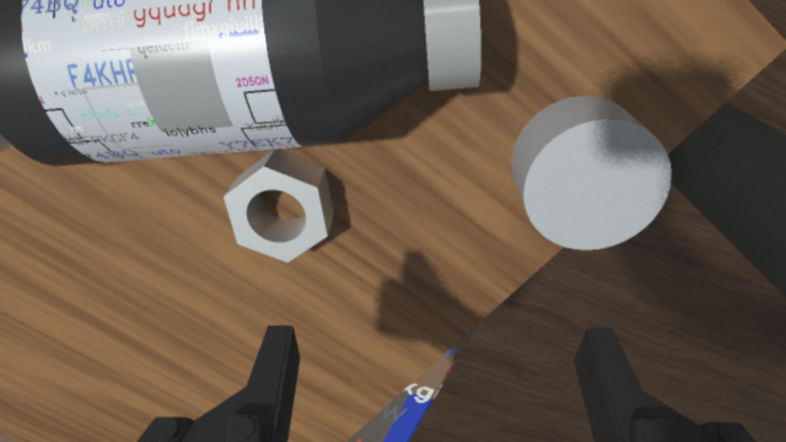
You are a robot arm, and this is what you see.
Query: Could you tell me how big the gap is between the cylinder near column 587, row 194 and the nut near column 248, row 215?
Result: 0.065 meters
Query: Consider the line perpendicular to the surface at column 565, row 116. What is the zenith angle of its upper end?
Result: 90 deg
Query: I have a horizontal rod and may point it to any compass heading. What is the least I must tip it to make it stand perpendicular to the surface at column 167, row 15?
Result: 60 deg
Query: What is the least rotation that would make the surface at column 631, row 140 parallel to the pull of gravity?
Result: 90 deg
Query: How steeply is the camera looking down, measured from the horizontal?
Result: 62 deg
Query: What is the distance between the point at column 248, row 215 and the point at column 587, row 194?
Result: 0.111 meters
